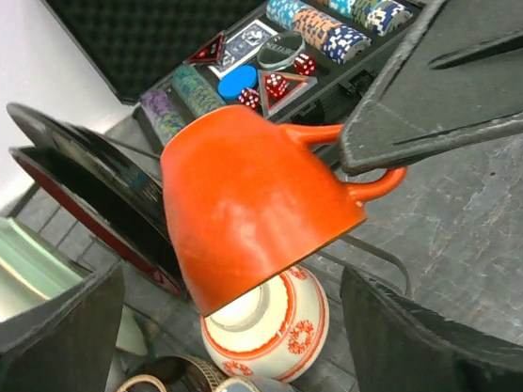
Under 24 cm from my fingertips to the dark plate near [107, 215]?
Answer:
yes
